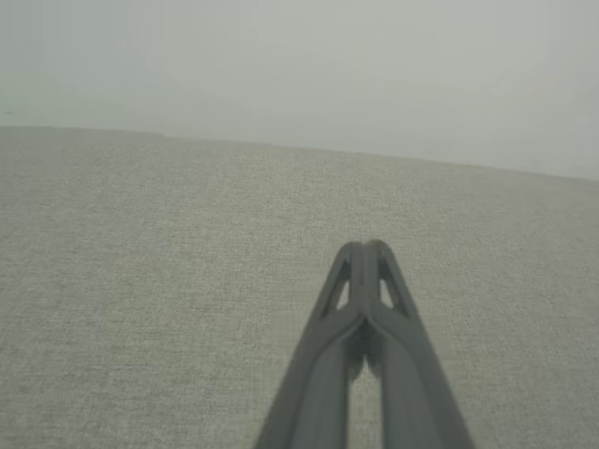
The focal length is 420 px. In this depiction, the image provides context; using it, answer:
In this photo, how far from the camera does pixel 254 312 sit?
0.831ft

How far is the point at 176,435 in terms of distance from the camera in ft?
0.645

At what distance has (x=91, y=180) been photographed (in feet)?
1.226

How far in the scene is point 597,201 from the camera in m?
0.403

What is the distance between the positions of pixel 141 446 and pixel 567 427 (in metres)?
0.207

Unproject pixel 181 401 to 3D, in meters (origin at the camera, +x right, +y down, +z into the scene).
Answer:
(-0.054, 0.083, 0.209)

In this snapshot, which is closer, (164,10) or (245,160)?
(245,160)

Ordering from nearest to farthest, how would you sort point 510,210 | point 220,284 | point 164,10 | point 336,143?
point 220,284
point 510,210
point 164,10
point 336,143

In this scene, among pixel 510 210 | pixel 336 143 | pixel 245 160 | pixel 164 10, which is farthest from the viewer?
pixel 336 143

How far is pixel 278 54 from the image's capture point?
0.608 metres

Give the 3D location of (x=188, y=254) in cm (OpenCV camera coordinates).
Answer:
(-7.1, 1.9, 29.3)

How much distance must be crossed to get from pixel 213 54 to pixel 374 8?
0.233m

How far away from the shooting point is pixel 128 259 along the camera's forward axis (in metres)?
0.287

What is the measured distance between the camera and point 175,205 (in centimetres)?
34.3

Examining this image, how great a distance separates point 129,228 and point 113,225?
0.035 feet

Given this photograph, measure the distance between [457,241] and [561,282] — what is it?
83 mm

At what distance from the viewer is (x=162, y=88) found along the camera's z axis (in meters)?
0.647

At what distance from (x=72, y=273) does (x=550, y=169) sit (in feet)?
2.391

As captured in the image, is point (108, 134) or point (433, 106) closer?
point (108, 134)

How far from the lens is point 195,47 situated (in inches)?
24.08

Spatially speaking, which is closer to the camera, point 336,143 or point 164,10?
point 164,10

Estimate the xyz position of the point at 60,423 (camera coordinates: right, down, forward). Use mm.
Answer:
(-103, 87, 201)

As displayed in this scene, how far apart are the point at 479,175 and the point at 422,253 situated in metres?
0.187
